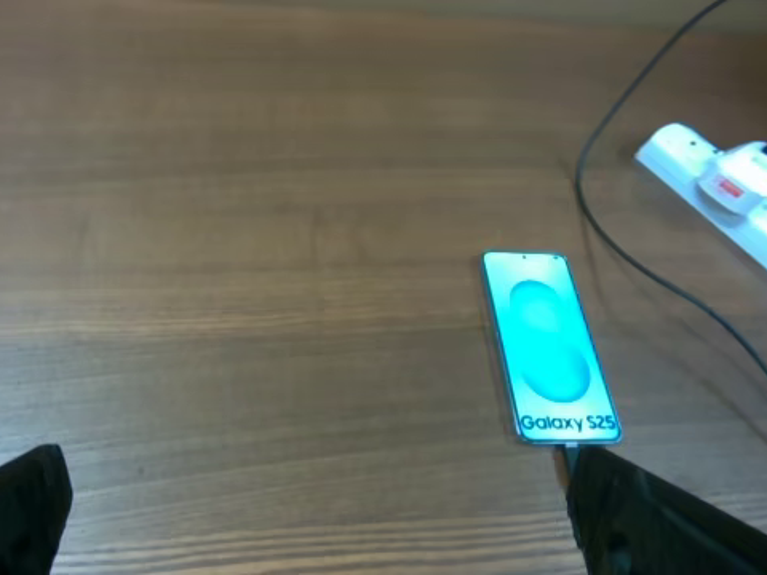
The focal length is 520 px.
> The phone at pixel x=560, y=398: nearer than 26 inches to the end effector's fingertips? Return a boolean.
True
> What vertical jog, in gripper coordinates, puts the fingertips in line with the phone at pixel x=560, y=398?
5.6 inches down
